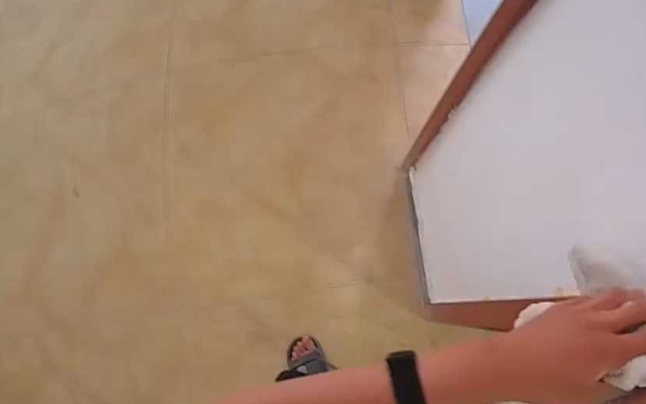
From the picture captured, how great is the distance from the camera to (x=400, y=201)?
1444mm

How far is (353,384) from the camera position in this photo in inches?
13.30

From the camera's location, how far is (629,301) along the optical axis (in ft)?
1.053

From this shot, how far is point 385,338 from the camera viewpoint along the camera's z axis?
4.320 ft

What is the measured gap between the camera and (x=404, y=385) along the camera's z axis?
1.100ft

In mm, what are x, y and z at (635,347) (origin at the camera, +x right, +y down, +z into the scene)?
(232, 105, 292)

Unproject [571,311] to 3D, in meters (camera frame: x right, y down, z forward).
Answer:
(0.198, 0.085, 0.340)

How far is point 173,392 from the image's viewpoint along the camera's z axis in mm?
1385

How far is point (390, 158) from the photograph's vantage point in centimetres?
149.5

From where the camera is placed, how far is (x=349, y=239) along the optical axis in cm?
143.5

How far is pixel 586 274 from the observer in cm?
42.8
